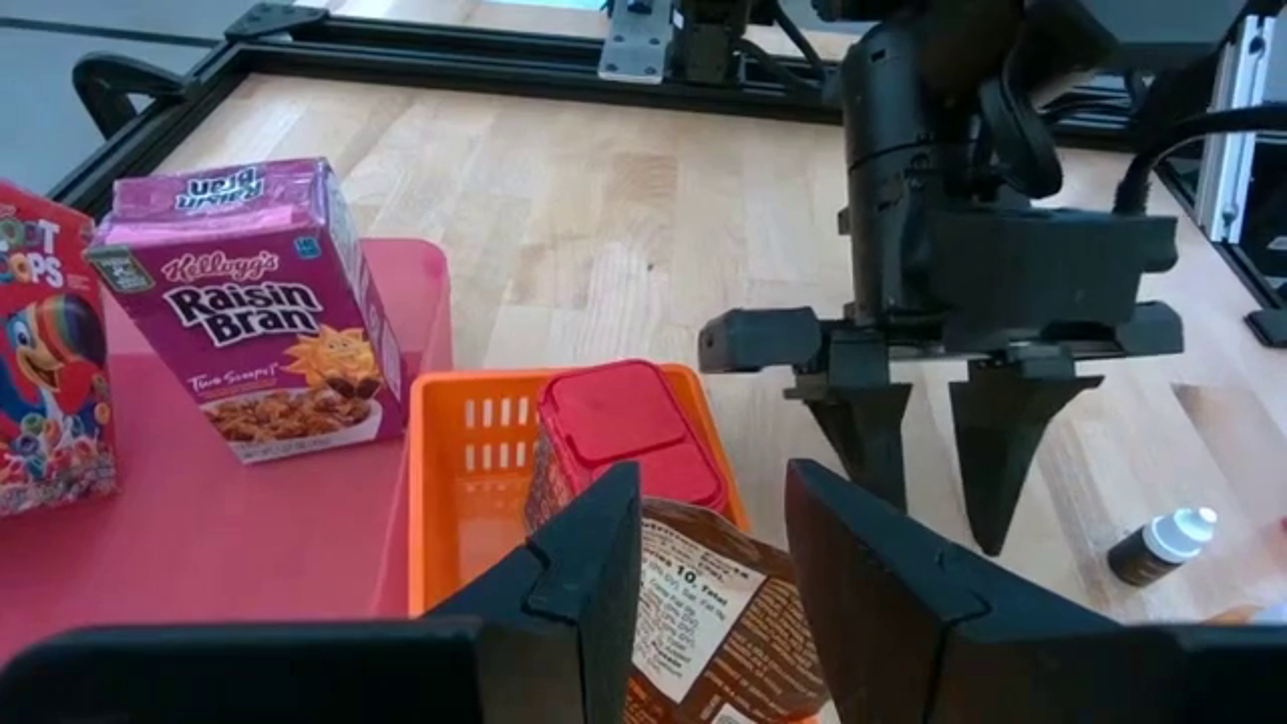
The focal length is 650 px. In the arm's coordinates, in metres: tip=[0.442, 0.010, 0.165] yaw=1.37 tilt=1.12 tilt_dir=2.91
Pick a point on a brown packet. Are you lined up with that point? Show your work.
Brown packet: pixel (726, 670)
Spot straight below the gripper: (662, 688)
Offset right in the picture ~ 0.016 m
Offset up in the picture ~ 0.000 m
Picture right, in the arm's axes = (cos(yaw), sin(yaw)) = (cos(1.37), sin(1.37)) = (0.199, 0.980)
Picture up, in the arm's axes = (-sin(yaw), cos(yaw)) = (-0.980, 0.199)
Move = offset right * picture right + offset up * picture up = 0.016 * (0.199, 0.980) + 0.000 * (-0.980, 0.199) = (0.003, 0.016) m
Target = tip + move = (0.442, 0.010) + (0.003, 0.016) = (0.445, 0.026) m
Length of the move = sqrt(0.003**2 + 0.016**2) = 0.016 m
Lined up (within 0.02 m)? 0.016 < 0.02, so yes
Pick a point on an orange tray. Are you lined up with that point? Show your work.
Orange tray: pixel (471, 431)
Spot straight below the gripper: (662, 688)
Offset right in the picture ~ -0.077 m
Offset up in the picture ~ 0.106 m
Picture right, in the arm's axes = (cos(yaw), sin(yaw)) = (cos(1.37), sin(1.37)) = (0.199, 0.980)
Picture up, in the arm's axes = (-sin(yaw), cos(yaw)) = (-0.980, 0.199)
Move = offset right * picture right + offset up * picture up = -0.077 * (0.199, 0.980) + 0.106 * (-0.980, 0.199) = (-0.119, -0.054) m
Target = tip + move = (0.442, 0.010) + (-0.119, -0.054) = (0.323, -0.044) m
Length of the move = sqrt((-0.119)**2 + (-0.054)**2) = 0.131 m
Lined up (within 0.02 m)? 0.131 >= 0.02, so no
